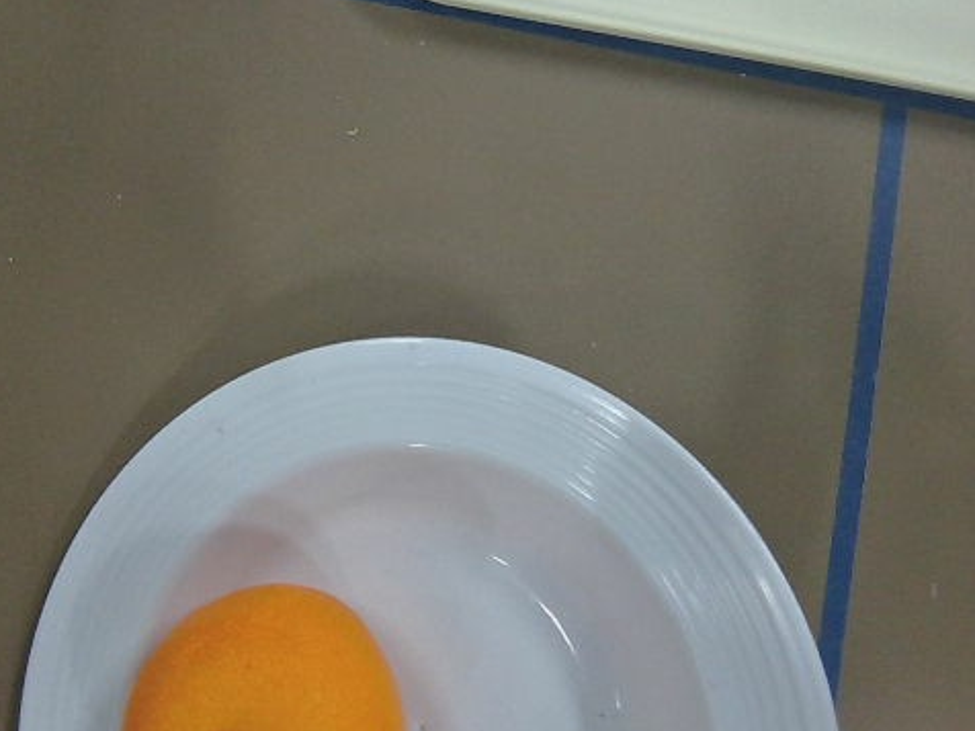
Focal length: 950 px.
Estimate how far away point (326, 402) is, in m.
0.28
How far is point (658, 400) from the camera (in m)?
0.33
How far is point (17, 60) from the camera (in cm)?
28.4
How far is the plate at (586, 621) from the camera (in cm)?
29.7
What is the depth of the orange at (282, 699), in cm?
27.5
